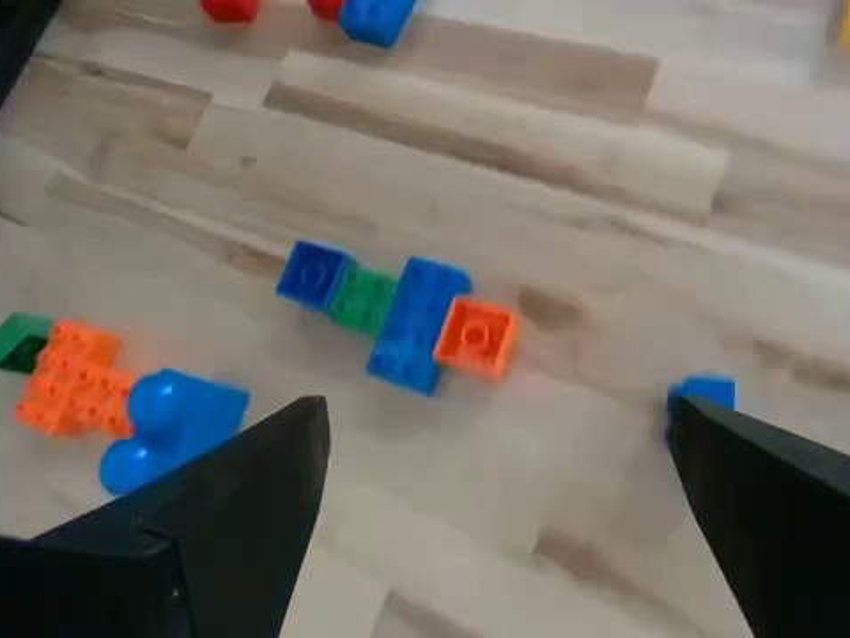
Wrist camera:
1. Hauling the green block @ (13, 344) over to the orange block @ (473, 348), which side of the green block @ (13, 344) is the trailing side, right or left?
Left
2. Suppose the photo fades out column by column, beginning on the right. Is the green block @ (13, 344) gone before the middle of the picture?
No
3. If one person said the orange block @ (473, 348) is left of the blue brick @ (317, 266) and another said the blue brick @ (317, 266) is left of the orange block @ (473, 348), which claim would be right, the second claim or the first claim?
The second claim
